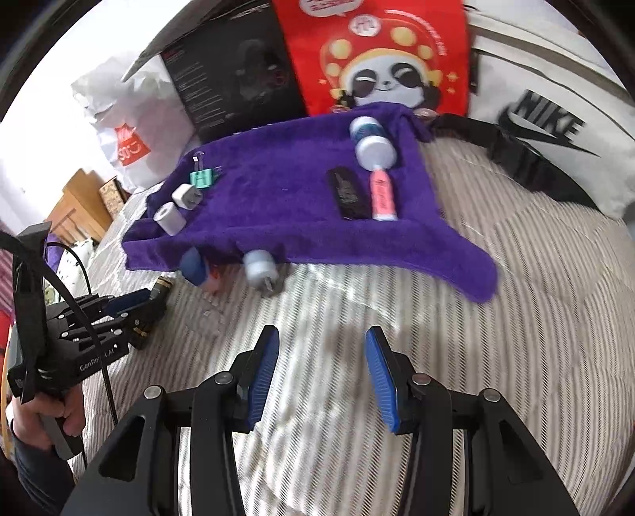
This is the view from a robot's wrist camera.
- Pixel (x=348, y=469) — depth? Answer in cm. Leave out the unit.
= 10.3
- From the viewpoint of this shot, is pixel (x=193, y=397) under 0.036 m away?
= no
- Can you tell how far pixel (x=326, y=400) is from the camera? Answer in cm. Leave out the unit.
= 13.0
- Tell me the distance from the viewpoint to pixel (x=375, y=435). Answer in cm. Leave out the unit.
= 11.2
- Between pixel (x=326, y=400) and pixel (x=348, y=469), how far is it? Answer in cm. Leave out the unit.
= 4.6
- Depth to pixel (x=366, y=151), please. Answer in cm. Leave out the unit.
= 21.2
